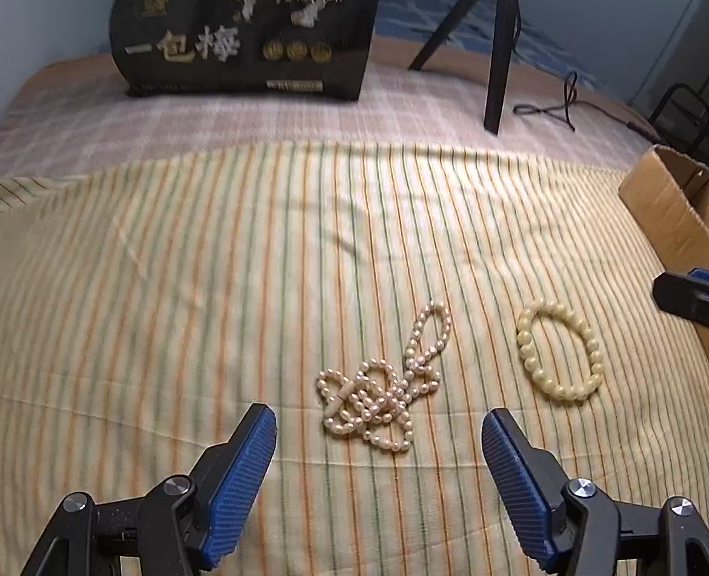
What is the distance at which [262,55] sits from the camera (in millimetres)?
257

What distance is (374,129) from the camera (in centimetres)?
27.2

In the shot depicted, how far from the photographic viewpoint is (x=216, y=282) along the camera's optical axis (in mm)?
178

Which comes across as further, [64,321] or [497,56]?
[497,56]

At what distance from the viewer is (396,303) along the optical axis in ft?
0.609

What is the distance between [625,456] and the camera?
0.150 m

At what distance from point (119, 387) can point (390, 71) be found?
1.218 feet

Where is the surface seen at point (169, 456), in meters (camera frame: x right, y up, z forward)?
(-0.078, -0.067, 0.129)

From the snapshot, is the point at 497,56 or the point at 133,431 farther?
the point at 497,56

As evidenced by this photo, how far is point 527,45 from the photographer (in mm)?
630

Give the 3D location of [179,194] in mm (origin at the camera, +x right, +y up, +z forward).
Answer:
(-108, 59, 207)

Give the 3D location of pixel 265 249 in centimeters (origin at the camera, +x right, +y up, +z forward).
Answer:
(-4.7, 2.0, 19.2)

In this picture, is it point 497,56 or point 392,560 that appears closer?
point 392,560

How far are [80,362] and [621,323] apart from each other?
0.313m

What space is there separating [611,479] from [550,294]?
11.5 centimetres

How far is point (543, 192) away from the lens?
0.257 metres

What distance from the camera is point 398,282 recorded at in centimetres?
19.3

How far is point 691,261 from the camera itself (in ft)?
0.680

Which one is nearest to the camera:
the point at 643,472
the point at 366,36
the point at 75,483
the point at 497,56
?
the point at 75,483

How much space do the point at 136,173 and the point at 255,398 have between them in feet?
0.559

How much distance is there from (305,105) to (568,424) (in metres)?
0.293

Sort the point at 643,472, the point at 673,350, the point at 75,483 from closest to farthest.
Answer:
the point at 75,483 < the point at 643,472 < the point at 673,350

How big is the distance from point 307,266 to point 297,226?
2.8cm
